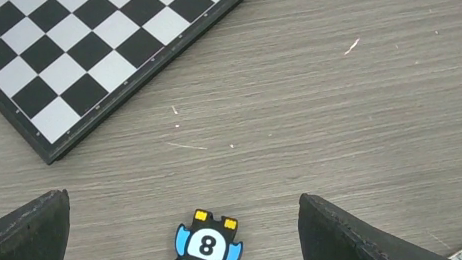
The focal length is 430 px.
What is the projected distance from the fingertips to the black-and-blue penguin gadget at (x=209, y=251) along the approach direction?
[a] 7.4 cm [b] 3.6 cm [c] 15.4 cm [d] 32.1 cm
a
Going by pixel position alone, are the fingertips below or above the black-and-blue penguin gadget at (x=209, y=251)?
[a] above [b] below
a
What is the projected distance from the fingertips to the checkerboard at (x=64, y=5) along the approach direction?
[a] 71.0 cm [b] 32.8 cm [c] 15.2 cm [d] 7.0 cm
b
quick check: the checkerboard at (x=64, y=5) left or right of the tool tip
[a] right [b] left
b
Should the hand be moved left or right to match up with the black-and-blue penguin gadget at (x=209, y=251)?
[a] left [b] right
b
